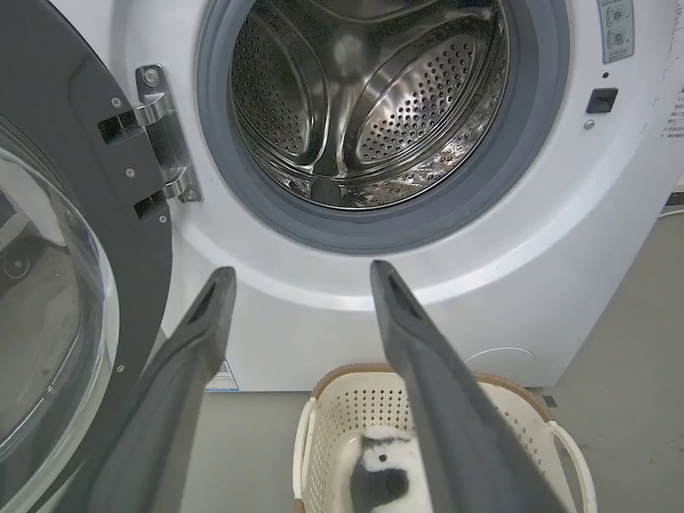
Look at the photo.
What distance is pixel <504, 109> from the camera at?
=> about 373 mm
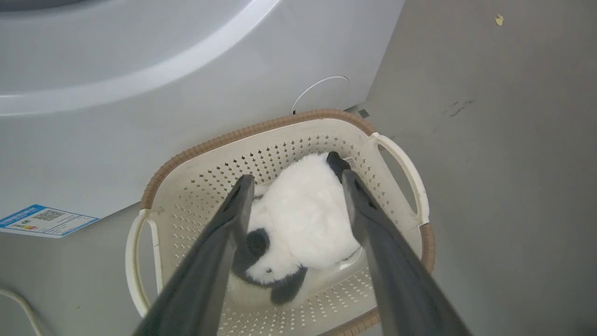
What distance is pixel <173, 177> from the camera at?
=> about 283 mm
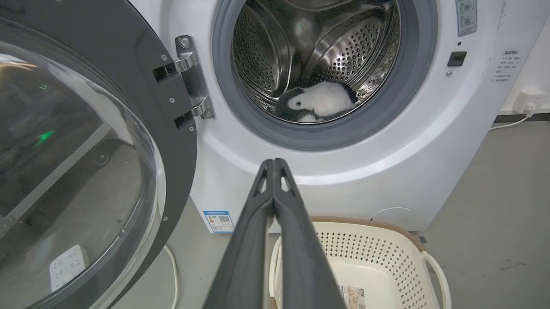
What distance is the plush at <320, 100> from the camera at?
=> about 548 mm
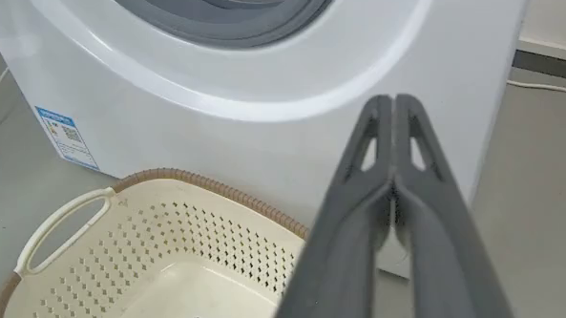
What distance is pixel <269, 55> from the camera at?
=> about 458 mm
